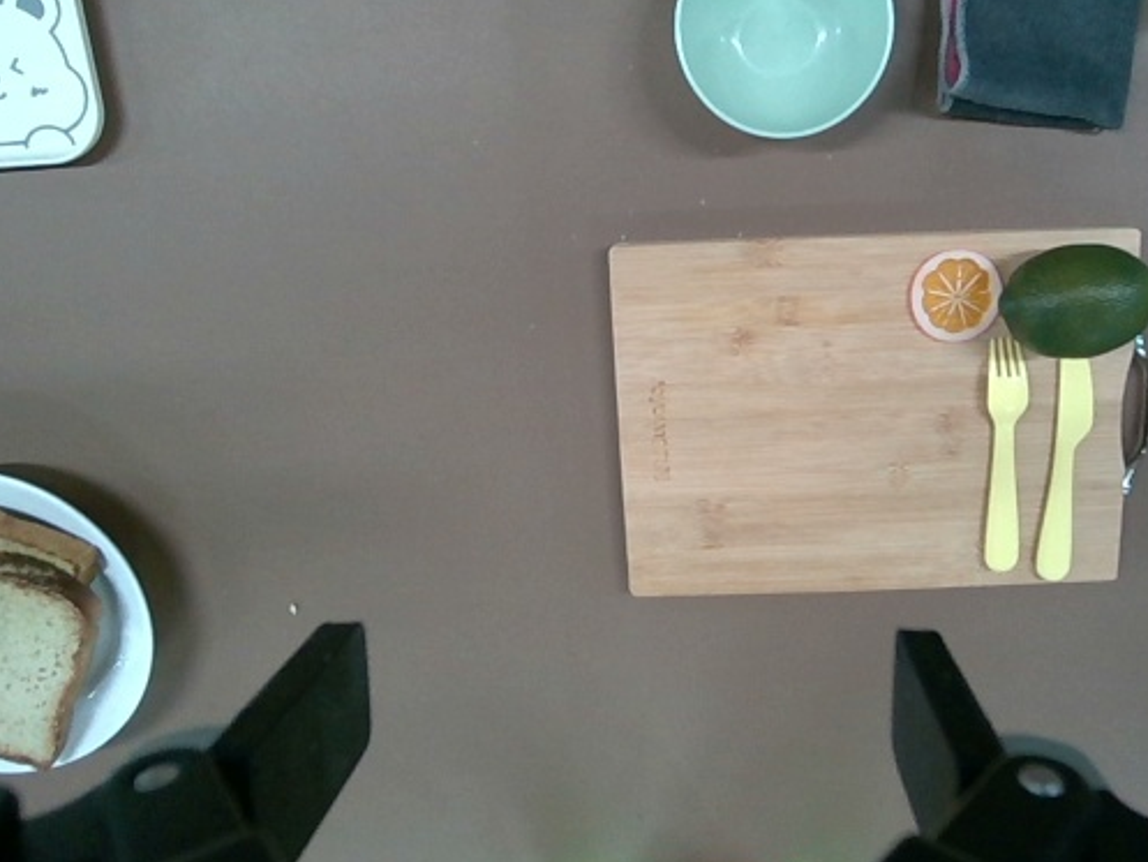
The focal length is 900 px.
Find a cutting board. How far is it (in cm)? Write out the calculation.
Position in the image: (881, 414)
Opposite edges: (874, 237), (883, 590)
Span in the image = √((883 - 874)² + (590 - 237)²) = 353 px
True span ≈ 23.7 cm
Depth = focal length × true span / span in the image = 900 × 23.7 / 353 = 60.4 cm
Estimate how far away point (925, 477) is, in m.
0.581
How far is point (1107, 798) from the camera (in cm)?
10.4
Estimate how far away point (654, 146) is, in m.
0.555
